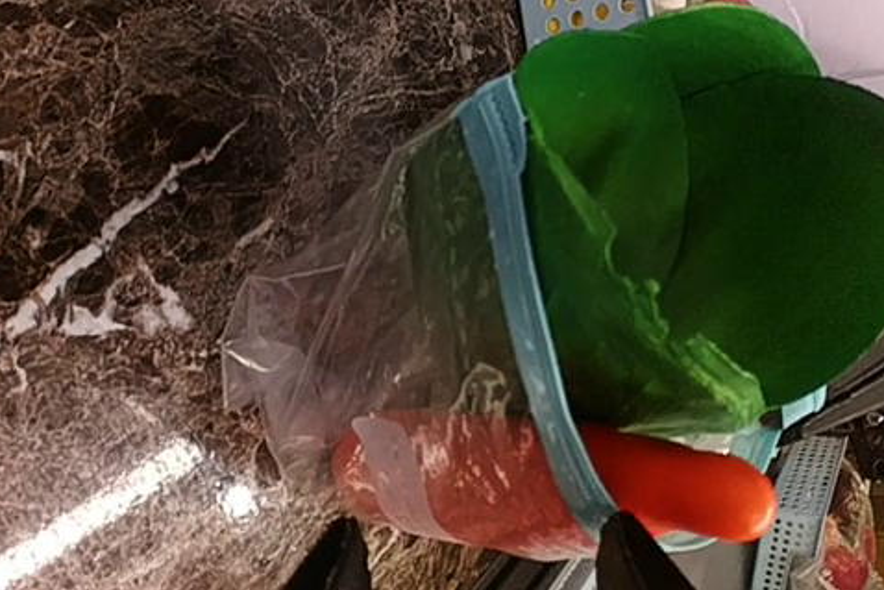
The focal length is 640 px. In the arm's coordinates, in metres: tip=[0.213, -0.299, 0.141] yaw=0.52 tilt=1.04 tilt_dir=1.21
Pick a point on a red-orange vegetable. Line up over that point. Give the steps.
Red-orange vegetable: at (674, 487)
Going straight down, the gripper lands at: (148, 430)
Error right in the picture ~ 0.027 m
Error up in the picture ~ 0.005 m, ignoring height (the point only appears below the landing spot because of the viewpoint)
Picture right, in the arm's axes = (cos(yaw), sin(yaw)) = (cos(0.52), sin(0.52)) = (0.868, 0.497)
Picture up, in the arm's axes = (-sin(yaw), cos(yaw)) = (-0.497, 0.868)
Move = error right * picture right + error up * picture up = 0.027 * (0.868, 0.497) + 0.005 * (-0.497, 0.868) = (0.021, 0.018) m
Goal = tip + move = (0.213, -0.299) + (0.021, 0.018) = (0.234, -0.281) m
Distance to move = sqrt(0.021**2 + 0.018**2) = 0.028 m
Already lined up (within 0.02 m)? 0.028 >= 0.02, so no
